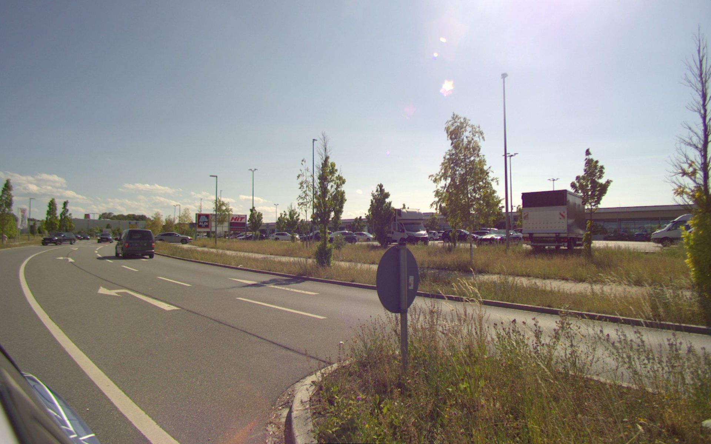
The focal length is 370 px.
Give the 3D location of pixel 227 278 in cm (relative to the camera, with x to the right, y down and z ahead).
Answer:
(-430, 198, 1295)

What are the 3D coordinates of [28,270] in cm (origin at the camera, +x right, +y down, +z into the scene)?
(-1344, 202, 1543)

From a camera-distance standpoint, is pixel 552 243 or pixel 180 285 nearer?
pixel 180 285

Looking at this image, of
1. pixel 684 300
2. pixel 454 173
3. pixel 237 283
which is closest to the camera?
pixel 684 300

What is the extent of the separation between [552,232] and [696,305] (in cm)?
1390

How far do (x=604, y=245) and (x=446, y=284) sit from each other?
12885 millimetres

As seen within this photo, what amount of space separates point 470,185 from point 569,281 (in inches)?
231

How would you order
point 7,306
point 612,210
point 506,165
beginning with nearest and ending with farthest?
point 7,306 < point 506,165 < point 612,210

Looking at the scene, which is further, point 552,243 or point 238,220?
point 238,220

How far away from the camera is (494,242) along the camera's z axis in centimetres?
2370

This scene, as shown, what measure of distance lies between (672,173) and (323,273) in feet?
32.4

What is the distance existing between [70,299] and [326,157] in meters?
9.36

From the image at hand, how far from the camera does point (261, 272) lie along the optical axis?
15.1 m

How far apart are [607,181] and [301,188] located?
18.4 meters

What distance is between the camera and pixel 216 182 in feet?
122

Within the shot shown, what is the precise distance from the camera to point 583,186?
58.7 ft

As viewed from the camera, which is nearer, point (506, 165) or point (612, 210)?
point (506, 165)

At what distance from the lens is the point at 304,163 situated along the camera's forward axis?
27.3 metres

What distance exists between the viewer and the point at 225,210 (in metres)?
42.5

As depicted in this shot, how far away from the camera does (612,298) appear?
26.7ft

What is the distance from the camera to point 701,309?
261 inches

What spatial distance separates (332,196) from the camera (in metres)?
14.4

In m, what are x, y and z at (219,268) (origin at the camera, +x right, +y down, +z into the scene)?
(-6.30, 2.23, 17.87)
